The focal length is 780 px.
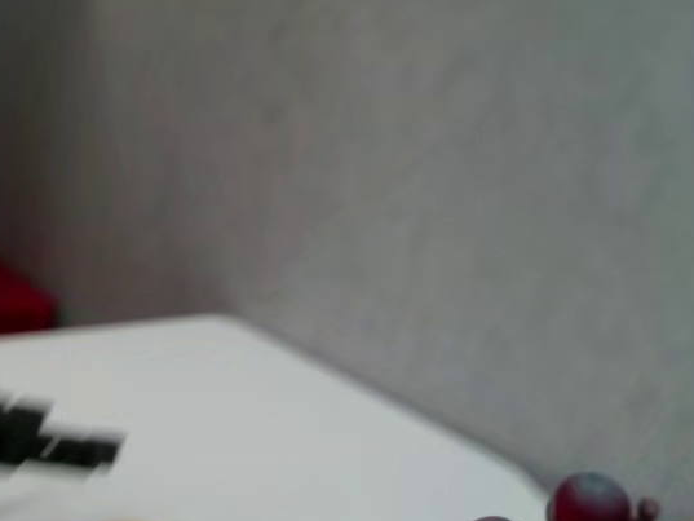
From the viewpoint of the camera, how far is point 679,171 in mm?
575

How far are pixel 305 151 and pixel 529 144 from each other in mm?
277

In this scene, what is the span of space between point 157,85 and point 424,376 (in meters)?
0.540

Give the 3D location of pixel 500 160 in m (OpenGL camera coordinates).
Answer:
(0.134, 0.087, -0.682)

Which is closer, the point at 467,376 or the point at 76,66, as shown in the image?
the point at 467,376

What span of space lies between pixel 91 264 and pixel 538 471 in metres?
0.774

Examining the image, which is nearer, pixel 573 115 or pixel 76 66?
pixel 573 115

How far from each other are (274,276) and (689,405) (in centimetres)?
47.9

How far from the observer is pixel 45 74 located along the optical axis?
1.223m

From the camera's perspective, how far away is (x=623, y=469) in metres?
0.626

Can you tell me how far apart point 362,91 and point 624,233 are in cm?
30.9

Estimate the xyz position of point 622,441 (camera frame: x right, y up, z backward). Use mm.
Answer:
(221, -145, -624)

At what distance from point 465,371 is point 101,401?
0.324 m

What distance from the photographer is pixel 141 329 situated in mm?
851

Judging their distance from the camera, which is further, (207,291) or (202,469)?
(207,291)

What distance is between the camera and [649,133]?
1.933ft

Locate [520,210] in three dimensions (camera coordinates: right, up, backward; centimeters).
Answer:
(14.9, 4.4, -67.2)

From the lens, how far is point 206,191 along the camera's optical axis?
0.978 meters

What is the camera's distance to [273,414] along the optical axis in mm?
704

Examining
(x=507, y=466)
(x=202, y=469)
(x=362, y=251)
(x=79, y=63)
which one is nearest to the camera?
(x=202, y=469)

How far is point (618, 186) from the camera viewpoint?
0.609m

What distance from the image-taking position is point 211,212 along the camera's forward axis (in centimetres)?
97.2

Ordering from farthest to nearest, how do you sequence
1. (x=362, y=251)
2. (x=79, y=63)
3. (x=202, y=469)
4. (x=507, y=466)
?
(x=79, y=63), (x=362, y=251), (x=507, y=466), (x=202, y=469)
